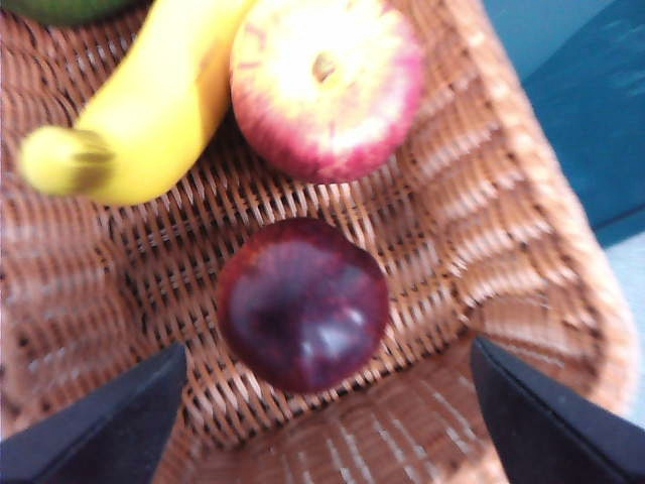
Verify: width of the plum at (301, 304) > 0.028 meters?
Answer: Yes.
How far does the red apple at (325, 85) lie from the point of view of this shot?
Answer: About 0.148 meters.
From where the camera stands, is the wicker basket at (524, 231) or the yellow banana at (141, 112) closer?
Answer: The yellow banana.
How far from the yellow banana at (141, 112) is the plum at (301, 304)?
Answer: About 0.078 meters.
